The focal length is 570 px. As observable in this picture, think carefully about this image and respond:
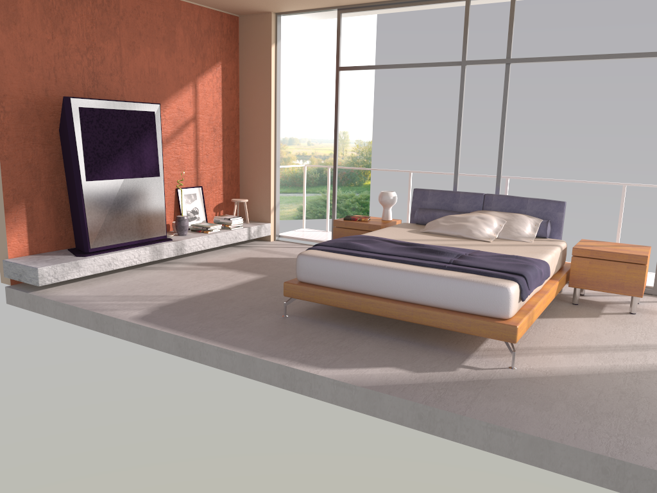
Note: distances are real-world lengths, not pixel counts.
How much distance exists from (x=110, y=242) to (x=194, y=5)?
333 centimetres

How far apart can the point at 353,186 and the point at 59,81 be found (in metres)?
21.3

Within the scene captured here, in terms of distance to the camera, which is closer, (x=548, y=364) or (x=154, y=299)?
(x=548, y=364)

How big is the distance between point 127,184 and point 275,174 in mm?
2474

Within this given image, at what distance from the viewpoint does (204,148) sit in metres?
7.73

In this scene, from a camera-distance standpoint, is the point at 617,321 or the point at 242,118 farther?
the point at 242,118

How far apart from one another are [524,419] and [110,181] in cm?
470

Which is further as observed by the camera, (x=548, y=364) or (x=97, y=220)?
(x=97, y=220)

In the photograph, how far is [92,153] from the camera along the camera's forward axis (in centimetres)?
579

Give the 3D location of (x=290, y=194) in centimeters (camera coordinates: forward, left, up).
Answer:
(2581, 170, 234)

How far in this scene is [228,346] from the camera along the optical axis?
4191mm

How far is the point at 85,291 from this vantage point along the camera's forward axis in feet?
18.1

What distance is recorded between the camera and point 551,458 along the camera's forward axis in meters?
3.01

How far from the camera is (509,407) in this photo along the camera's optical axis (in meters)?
3.36

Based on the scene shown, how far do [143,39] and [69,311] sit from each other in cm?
339

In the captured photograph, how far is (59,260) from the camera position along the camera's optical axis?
18.3 ft

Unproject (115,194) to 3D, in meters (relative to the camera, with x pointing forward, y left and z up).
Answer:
(6.06, 2.27, 0.56)

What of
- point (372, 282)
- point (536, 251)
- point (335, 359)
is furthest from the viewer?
point (536, 251)

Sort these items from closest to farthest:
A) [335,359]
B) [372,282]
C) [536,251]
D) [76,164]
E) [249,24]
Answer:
[335,359] < [372,282] < [536,251] < [76,164] < [249,24]

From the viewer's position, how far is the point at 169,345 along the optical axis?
4.47 metres

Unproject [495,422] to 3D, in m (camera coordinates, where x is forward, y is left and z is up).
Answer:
(3.17, -0.93, -0.98)

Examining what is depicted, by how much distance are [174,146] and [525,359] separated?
509cm

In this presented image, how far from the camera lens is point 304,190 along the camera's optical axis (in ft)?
29.2
